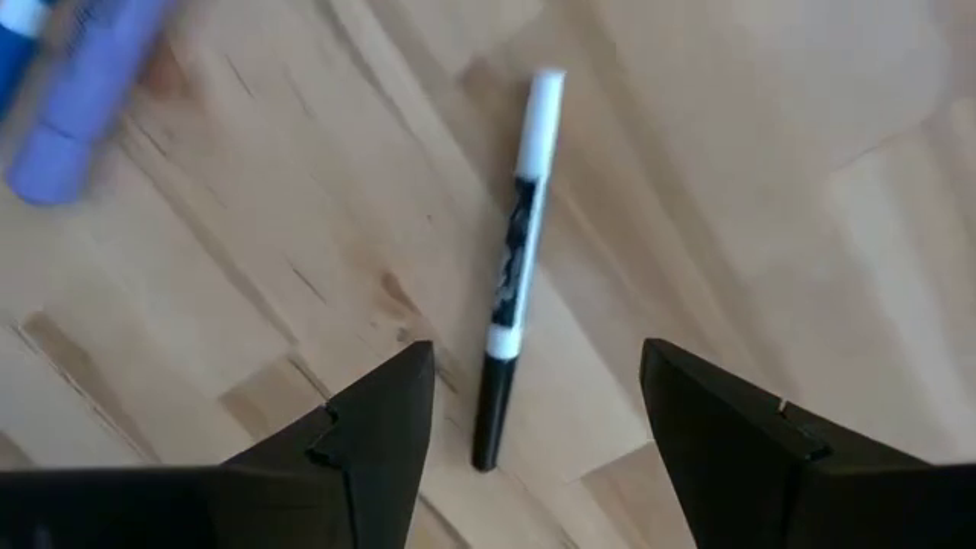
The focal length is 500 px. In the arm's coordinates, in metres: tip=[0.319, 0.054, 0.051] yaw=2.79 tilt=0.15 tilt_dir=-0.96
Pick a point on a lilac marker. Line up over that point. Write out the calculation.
Lilac marker: pixel (119, 23)
Where the gripper would land: (549, 281)
Error right in the image ≈ -0.123 m
Error up in the image ≈ 0.079 m
Image right, in the arm's axes = (cos(yaw), sin(yaw)) = (cos(2.79), sin(2.79)) = (-0.939, 0.344)
Image up, in the arm's axes = (-sin(yaw), cos(yaw)) = (-0.344, -0.939)
Move = error right × image right + error up × image up = -0.123 × (-0.939, 0.344) + 0.079 × (-0.344, -0.939) = (0.088, -0.116) m
New position = tip + move = (0.319, 0.054) + (0.088, -0.116) = (0.407, -0.062) m
Distance to move = √(0.088² + (-0.116)²) = 0.146 m
Lined up to begin with (within 0.02 m)? 0.146 ≥ 0.02, so no
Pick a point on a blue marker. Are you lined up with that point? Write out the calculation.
Blue marker: pixel (16, 61)
Where the gripper would land: (549, 281)
Error right in the image ≈ -0.164 m
Error up in the image ≈ 0.070 m
Image right, in the arm's axes = (cos(yaw), sin(yaw)) = (cos(2.79), sin(2.79)) = (-0.939, 0.344)
Image up, in the arm's axes = (-sin(yaw), cos(yaw)) = (-0.344, -0.939)
Move = error right × image right + error up × image up = -0.164 × (-0.939, 0.344) + 0.070 × (-0.344, -0.939) = (0.130, -0.122) m
New position = tip + move = (0.319, 0.054) + (0.130, -0.122) = (0.449, -0.068) m
Distance to move = √(0.130² + (-0.122)²) = 0.178 m
Lined up (within 0.02 m)? 0.178 ≥ 0.02, so no
